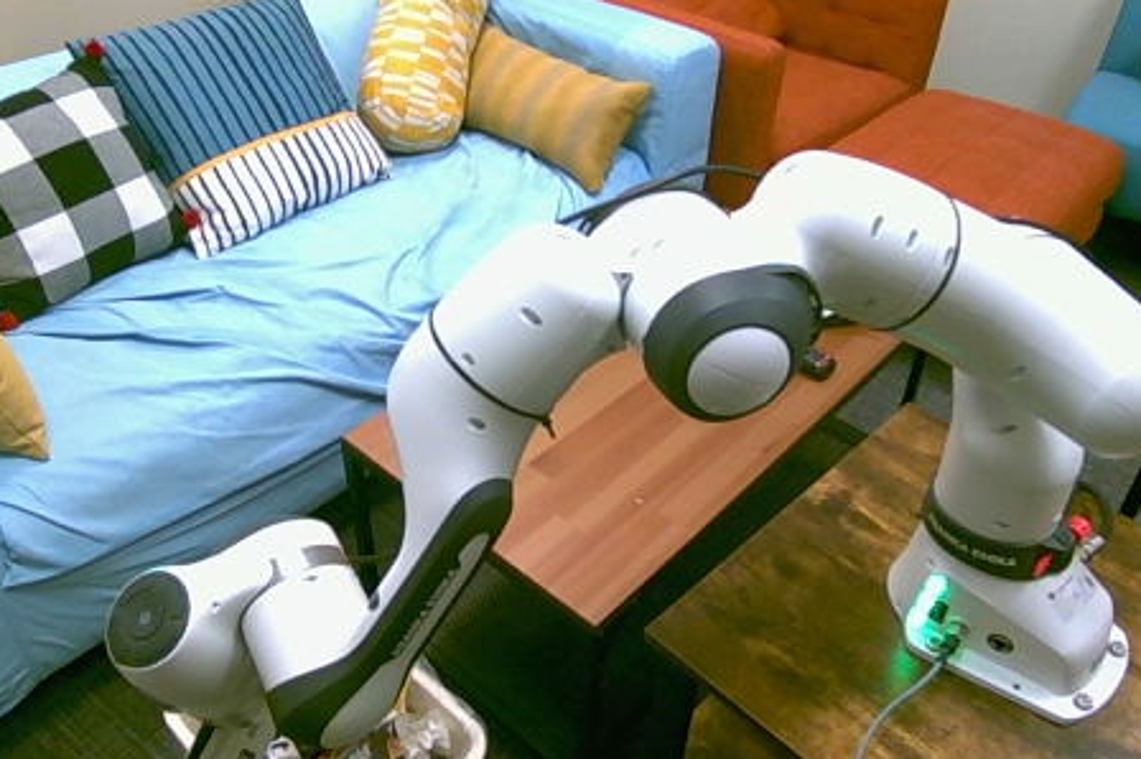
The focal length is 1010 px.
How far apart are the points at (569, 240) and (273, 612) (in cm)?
35.2
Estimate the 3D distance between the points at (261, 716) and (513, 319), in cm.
42.3
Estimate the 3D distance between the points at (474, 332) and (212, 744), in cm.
44.4
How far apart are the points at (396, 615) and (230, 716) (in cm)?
21.0
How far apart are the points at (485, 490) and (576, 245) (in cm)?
17.7
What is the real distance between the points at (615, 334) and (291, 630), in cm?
31.8
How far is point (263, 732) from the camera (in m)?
0.886
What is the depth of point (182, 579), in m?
0.734
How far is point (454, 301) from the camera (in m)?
0.696
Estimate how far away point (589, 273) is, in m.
0.668
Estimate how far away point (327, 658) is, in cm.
71.7
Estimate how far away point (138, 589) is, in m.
0.737
